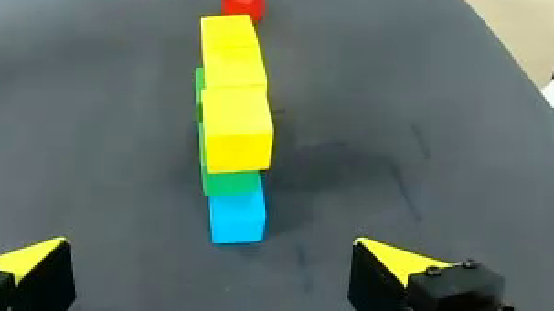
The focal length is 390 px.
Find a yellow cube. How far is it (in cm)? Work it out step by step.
Pixel: (236, 114)
Opposite edges: (235, 88), (241, 170)
Size in pixels = sqrt((241 - 235)^2 + (170 - 88)^2) = 82 px
Physical size: about 3.9 cm
Distance from the camera = focal length * physical size / size in pixels = 390 * 3.9 / 82 = 18.5 cm
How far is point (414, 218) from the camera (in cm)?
22.4
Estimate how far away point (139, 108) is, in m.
0.298
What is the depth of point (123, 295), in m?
0.197
